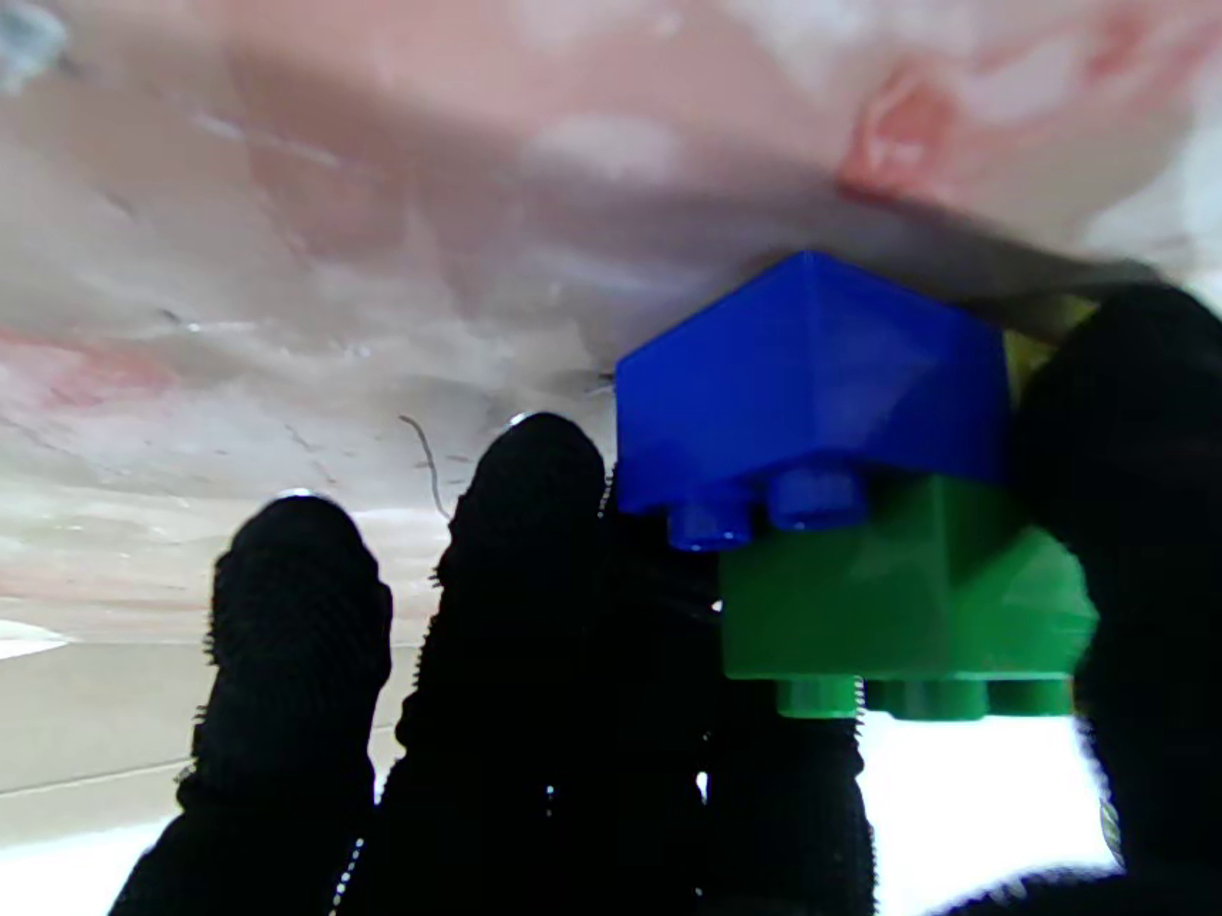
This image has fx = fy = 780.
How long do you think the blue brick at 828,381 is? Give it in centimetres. ~4.1 centimetres
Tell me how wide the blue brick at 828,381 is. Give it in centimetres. ~2.5 centimetres
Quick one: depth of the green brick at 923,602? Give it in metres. ~0.073 metres
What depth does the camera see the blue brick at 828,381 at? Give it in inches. ~2.7 inches
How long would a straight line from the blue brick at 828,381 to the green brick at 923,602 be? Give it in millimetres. ~23 millimetres
